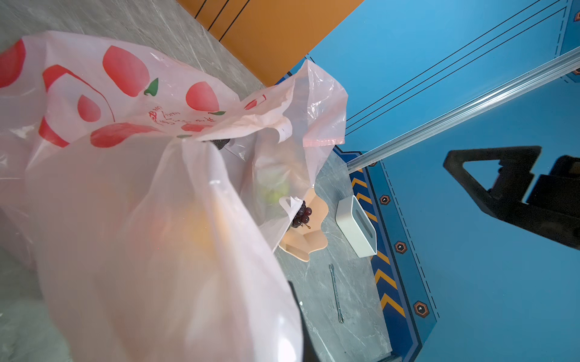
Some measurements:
Weighing pixel (97, 58) against pixel (455, 92) for camera distance, the nearer is pixel (97, 58).
Weighing pixel (314, 303) against pixel (471, 298) for camera distance, the nearer is pixel (314, 303).
Weighing pixel (275, 40) against pixel (451, 245) for camera distance, the nearer is pixel (275, 40).
The direct distance between pixel (97, 58) and pixel (300, 51) works out to 52.4 centimetres.
Pixel (300, 51) is at a depth of 61.2 centimetres.
In the real scene, pixel (451, 245) and pixel (314, 303) are separated by 57.6 centimetres, point to point.
The Euclidean distance from pixel (471, 298) to pixel (275, 40) measures 94.6 centimetres.
